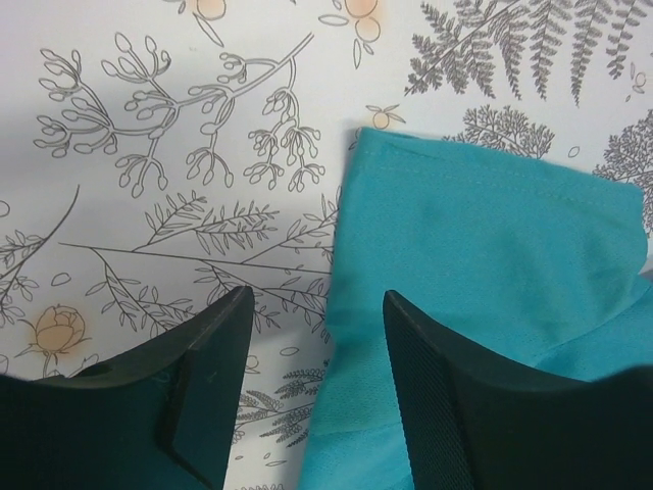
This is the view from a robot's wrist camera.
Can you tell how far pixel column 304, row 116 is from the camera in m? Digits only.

0.151

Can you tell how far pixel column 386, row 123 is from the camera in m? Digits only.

0.159

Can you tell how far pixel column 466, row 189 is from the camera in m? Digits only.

0.170

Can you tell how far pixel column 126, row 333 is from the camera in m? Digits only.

0.154

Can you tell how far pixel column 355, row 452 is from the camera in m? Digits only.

0.169

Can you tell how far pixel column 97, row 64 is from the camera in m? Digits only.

0.132

